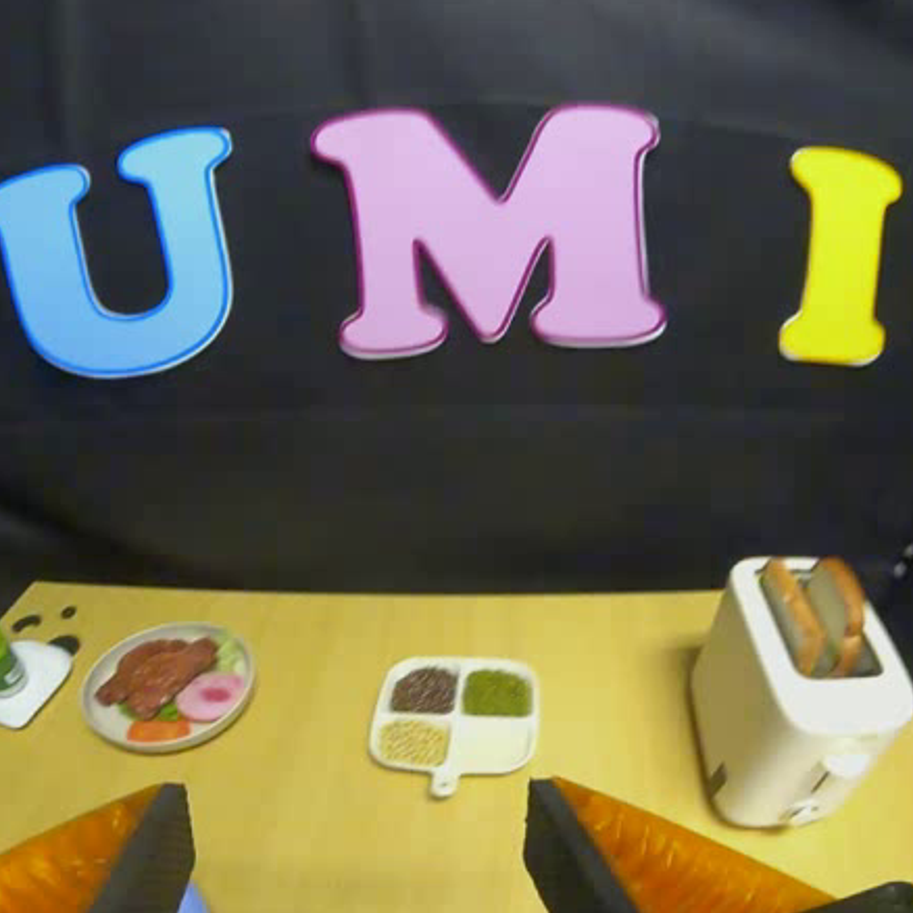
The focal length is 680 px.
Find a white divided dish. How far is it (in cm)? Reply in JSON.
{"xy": [486, 741], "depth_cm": 60.8}
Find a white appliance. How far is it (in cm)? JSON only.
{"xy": [793, 730], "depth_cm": 38.7}
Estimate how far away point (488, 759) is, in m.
0.587
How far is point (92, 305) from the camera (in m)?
0.743
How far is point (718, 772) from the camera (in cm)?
48.7
